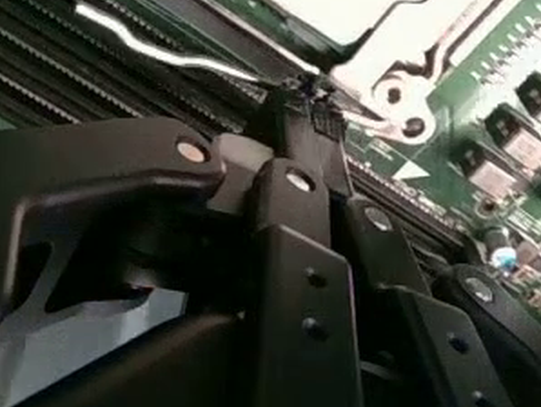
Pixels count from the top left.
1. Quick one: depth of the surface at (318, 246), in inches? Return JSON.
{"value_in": 4.0}
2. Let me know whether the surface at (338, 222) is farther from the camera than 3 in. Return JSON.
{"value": true}
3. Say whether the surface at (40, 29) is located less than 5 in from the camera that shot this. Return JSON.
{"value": false}
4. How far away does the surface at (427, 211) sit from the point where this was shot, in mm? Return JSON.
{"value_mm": 185}
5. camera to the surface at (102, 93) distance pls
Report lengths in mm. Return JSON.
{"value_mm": 161}
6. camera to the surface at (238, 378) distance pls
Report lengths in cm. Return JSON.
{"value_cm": 7.8}
